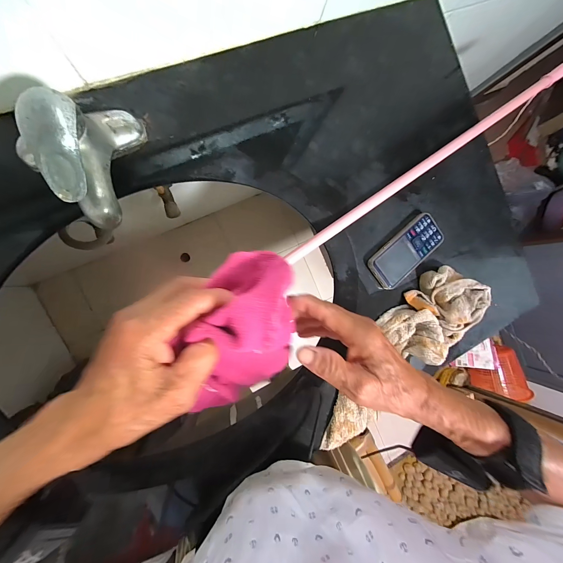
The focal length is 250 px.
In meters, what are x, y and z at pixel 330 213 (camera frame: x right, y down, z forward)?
(0.074, -0.103, 0.386)

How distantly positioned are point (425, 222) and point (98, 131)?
1.496 ft

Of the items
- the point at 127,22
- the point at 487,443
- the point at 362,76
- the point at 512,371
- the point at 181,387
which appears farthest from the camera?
the point at 512,371

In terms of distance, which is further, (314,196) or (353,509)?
(314,196)

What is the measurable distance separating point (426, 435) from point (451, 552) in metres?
0.082

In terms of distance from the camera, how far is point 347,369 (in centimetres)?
19.6

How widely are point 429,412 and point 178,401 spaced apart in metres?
0.191

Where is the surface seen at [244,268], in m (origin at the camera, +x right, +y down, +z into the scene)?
(-0.030, -0.010, 0.201)

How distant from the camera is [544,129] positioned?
1.541 meters

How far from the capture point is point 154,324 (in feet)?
0.495

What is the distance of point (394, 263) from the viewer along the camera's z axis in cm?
40.0

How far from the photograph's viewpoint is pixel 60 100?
0.227 m

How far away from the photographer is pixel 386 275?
15.58 inches

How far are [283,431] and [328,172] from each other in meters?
0.401

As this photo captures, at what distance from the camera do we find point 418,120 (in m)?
0.408

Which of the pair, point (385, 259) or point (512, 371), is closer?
point (385, 259)

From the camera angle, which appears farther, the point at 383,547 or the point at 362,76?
the point at 362,76

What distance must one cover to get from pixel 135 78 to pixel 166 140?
82 millimetres

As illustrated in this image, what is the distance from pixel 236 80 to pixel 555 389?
5.991ft

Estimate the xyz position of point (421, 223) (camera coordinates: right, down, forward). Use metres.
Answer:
(0.223, -0.093, 0.406)

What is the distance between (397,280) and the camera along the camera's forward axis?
0.398 meters

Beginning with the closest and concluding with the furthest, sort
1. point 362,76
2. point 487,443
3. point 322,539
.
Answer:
point 487,443, point 322,539, point 362,76

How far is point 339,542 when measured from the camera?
0.221 m
